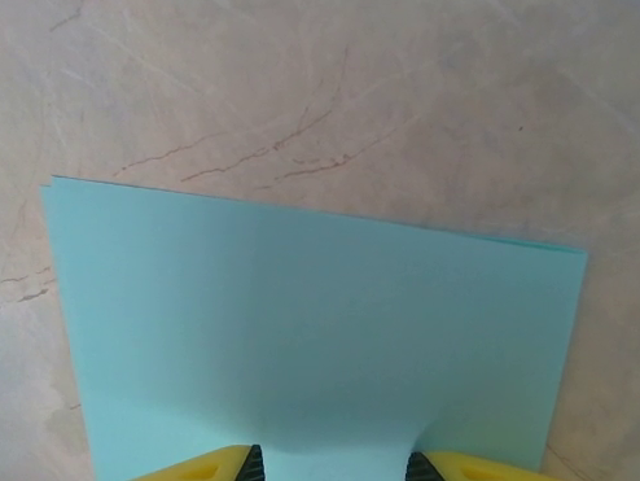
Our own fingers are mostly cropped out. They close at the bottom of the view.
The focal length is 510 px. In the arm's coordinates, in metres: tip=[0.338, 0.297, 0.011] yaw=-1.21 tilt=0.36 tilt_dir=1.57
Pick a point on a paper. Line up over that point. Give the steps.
Paper: pixel (301, 333)
Going straight down, the gripper lands at: (345, 461)
Offset right in the image ≈ -0.008 m
Offset up in the image ≈ 0.025 m
Image right, in the arm's axes = (cos(yaw), sin(yaw)) = (cos(-1.21), sin(-1.21)) = (0.353, -0.936)
Image up, in the arm's axes = (-sin(yaw), cos(yaw)) = (0.936, 0.353)
Move = offset right × image right + offset up × image up = -0.008 × (0.353, -0.936) + 0.025 × (0.936, 0.353) = (0.021, 0.016) m
New position = tip + move = (0.338, 0.297) + (0.021, 0.016) = (0.359, 0.313) m
Distance to move = √(0.021² + 0.016²) = 0.026 m
Lined up before the move (within 0.02 m)? 0.026 ≥ 0.02, so no
